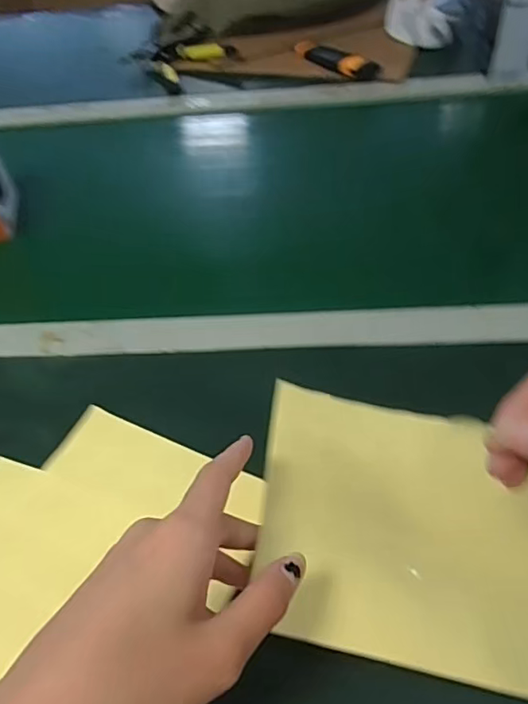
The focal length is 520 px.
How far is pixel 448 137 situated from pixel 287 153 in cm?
25.7

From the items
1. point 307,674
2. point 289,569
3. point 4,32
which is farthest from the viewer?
point 4,32

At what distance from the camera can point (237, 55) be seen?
2.575 feet

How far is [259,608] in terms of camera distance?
205 millimetres

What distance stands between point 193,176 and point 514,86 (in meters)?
0.474

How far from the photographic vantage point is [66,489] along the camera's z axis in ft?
1.217

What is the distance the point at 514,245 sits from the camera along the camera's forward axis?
3.022 feet

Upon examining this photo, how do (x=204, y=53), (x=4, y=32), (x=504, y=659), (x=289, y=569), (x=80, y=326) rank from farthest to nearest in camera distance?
(x=4, y=32) → (x=204, y=53) → (x=80, y=326) → (x=504, y=659) → (x=289, y=569)

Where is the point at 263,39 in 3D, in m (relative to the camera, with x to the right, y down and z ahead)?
(-0.001, -0.501, 0.837)

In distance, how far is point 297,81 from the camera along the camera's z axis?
2.488ft

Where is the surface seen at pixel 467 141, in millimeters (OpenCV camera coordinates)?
(322, -335, 830)

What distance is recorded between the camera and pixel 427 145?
84.6 cm

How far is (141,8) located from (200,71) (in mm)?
462

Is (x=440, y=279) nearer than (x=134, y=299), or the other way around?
(x=134, y=299)

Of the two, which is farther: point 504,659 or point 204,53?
point 204,53

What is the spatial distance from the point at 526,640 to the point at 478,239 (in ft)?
2.580

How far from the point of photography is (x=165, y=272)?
89.4 centimetres

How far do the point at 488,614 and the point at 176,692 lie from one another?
0.602 ft

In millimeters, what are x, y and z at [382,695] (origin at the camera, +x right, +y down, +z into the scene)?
(93, 270, 410)

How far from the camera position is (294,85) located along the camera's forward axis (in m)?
0.752

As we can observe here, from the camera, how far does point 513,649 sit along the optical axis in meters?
0.271

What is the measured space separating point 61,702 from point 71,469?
0.228m
